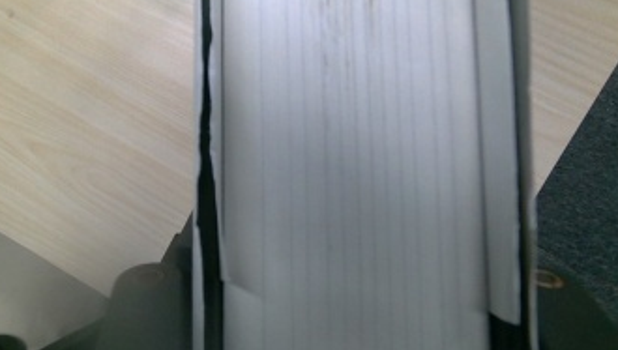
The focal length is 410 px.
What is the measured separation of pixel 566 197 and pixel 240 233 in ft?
3.659

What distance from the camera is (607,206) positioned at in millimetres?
994

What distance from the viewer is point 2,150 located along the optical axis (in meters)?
0.293

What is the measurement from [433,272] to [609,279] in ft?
3.883

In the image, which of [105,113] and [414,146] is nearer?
[414,146]

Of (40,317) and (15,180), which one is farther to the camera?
(40,317)

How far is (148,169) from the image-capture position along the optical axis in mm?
292

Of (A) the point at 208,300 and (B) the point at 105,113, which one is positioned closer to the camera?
(A) the point at 208,300

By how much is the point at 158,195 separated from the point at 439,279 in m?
0.262

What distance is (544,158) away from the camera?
0.289 meters

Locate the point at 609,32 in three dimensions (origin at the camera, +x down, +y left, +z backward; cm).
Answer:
(-9.5, -20.0, -28.6)

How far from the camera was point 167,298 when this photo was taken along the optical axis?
2.64 inches

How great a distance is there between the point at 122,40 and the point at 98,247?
6.09 inches

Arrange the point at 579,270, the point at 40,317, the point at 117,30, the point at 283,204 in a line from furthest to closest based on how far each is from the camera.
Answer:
the point at 579,270 > the point at 40,317 > the point at 117,30 > the point at 283,204

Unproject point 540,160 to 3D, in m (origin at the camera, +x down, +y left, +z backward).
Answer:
(-0.010, -0.158, -0.289)

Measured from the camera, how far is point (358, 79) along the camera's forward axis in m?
0.065

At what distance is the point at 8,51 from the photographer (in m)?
0.291

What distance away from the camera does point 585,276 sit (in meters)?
0.999

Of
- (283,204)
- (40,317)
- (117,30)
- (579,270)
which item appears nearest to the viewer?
(283,204)

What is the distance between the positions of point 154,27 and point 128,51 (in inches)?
1.03

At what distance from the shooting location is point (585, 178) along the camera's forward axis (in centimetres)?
99.2

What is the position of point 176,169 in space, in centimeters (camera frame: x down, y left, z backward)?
(-0.4, 9.6, -29.1)

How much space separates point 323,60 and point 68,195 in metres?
0.294
